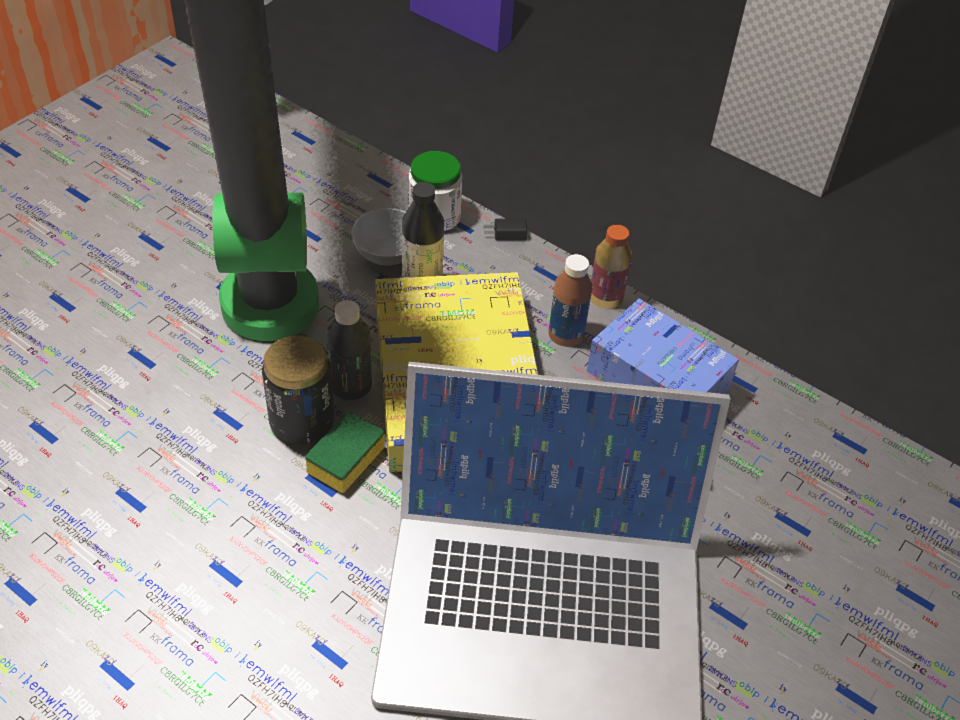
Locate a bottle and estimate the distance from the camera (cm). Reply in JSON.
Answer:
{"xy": [611, 268], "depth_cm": 158.8}

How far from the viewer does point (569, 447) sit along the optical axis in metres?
1.310

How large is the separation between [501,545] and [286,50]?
2174mm

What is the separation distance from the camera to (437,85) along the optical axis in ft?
10.180

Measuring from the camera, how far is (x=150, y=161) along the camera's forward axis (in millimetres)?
1810

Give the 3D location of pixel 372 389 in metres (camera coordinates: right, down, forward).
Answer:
(-0.142, 0.039, 1.528)

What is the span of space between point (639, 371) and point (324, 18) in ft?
7.049

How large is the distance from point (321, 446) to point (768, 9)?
175.1 cm

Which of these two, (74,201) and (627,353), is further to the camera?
(74,201)

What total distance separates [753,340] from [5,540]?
5.501 ft

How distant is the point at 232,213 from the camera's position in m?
1.432

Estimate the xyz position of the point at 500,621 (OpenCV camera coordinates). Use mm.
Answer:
(23, 293, 1298)

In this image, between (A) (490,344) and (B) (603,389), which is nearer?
(B) (603,389)

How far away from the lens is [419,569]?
133.8cm

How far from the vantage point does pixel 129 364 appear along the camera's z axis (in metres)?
1.536

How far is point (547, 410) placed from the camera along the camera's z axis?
128.7 centimetres

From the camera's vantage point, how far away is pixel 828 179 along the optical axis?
9.321 ft

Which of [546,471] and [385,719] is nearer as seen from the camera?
[385,719]
